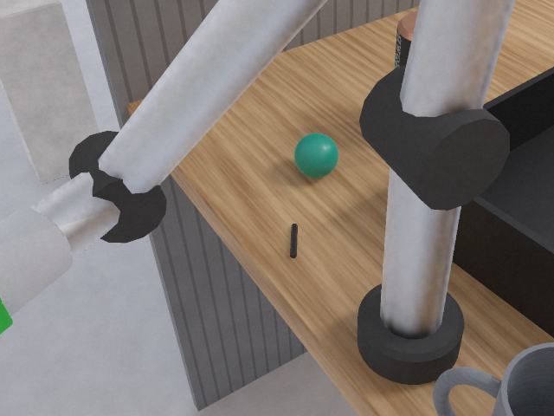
**Question:** Of the ball located at 316,155 and point 299,296, which sits deeper in the scene?
**Answer:** the ball located at 316,155

**Question:** quick q: point 552,4 farther from cam than point 27,137? Answer yes or no.
**Answer:** no

**Question:** What distance separates point 528,68 from the camera?
**Answer:** approximately 76.6 cm

**Question:** Point 12,230 or point 269,70: which one is nearer the camera?
**Answer:** point 12,230

**Question:** Need depth of point 194,315 from the camera.
**Answer:** approximately 102.6 cm

**Question:** How far off is the ball located at 316,155 from point 528,68?
**Answer:** approximately 32.5 cm

